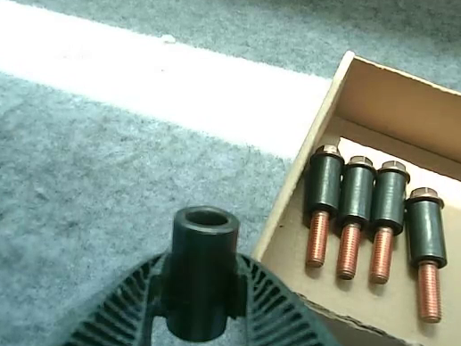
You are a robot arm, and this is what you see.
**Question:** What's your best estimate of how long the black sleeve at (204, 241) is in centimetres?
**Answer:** close to 3.9 cm

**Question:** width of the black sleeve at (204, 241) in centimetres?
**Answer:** Roughly 2.1 cm.

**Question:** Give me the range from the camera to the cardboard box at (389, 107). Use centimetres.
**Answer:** It's 25.6 cm away.

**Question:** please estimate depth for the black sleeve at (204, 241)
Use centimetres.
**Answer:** The depth is 10.7 cm.

